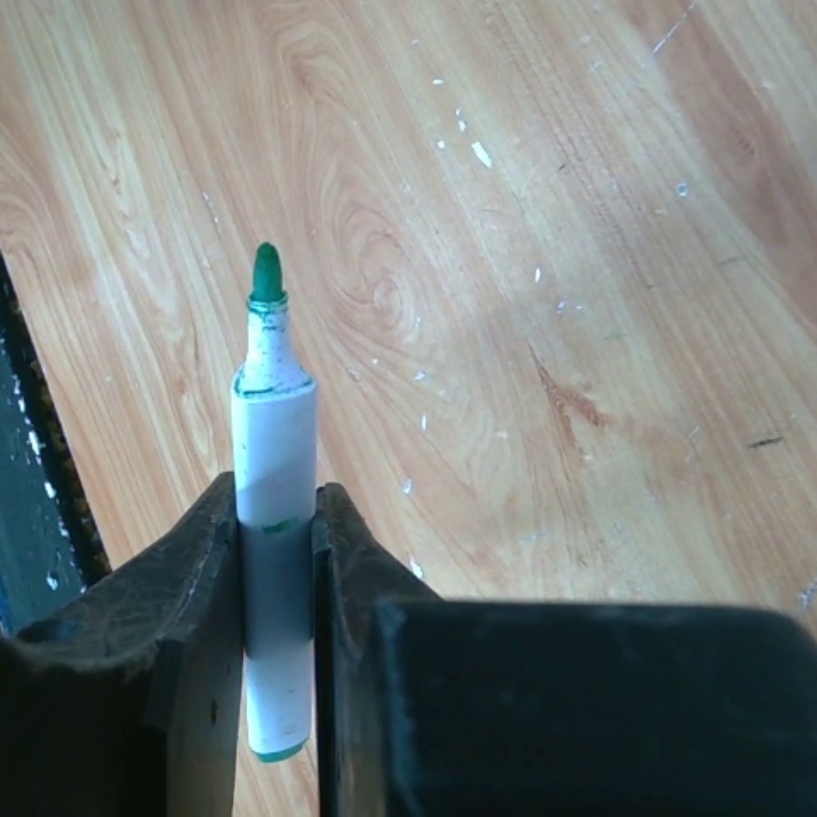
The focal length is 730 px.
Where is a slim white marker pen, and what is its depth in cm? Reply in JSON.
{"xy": [274, 390], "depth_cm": 10.6}
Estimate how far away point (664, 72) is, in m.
0.180
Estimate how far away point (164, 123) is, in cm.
27.4
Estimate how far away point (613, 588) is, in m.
0.196
